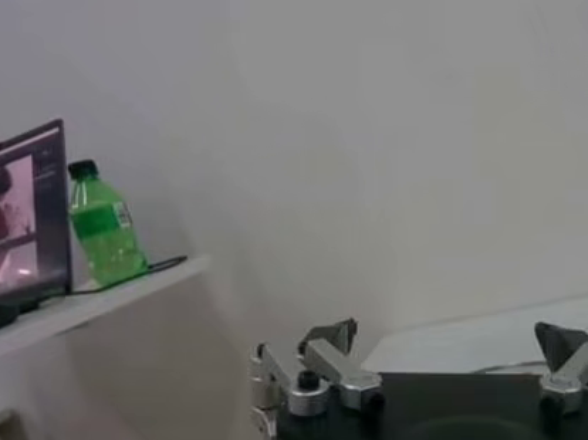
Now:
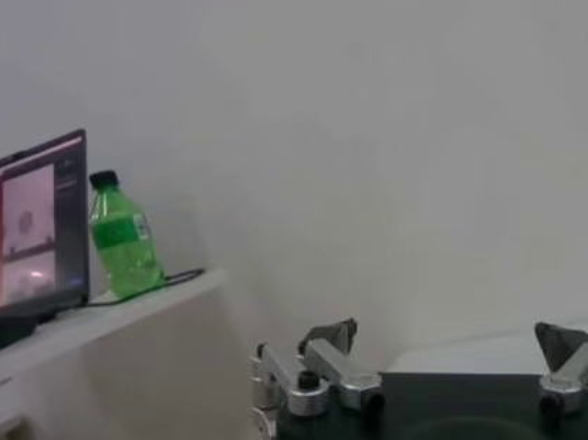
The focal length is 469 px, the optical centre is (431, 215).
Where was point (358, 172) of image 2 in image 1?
[338, 158]
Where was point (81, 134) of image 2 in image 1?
[58, 124]
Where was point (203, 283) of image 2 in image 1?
[186, 269]
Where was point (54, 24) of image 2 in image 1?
[28, 14]
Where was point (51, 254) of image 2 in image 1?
[33, 245]
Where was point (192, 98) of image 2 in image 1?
[171, 87]
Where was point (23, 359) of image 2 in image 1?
[5, 345]
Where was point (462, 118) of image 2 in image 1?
[439, 103]
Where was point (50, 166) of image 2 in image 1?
[28, 157]
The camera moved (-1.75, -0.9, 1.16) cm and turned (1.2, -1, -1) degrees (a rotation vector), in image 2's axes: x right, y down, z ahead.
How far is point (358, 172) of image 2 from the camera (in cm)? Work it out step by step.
In image 1: (338, 158)
Lens distortion: small
Without the rotation = (338, 158) rotated by (-1.2, 1, 1) degrees = (348, 167)
Parallax in x = 348 - 358 = -10 px
Pixels from centre = 348 - 431 = -83 px
Depth = (focal length · move right - pixels from centre · move ahead) / parallax = (469 · (-1.75) - (-83) · 1.16) / (-10) = (-820.75 - (-96.28)) / (-10) = -724.47 / (-10) = 72.4 cm
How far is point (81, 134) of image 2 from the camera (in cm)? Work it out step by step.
In image 1: (58, 124)
Lens distortion: small
Without the rotation = (58, 124) rotated by (-1.2, 1, 1) degrees = (74, 129)
Parallax in x = 74 - 81 = -7 px, too small to triangulate
Depth ≈ 68.5 cm
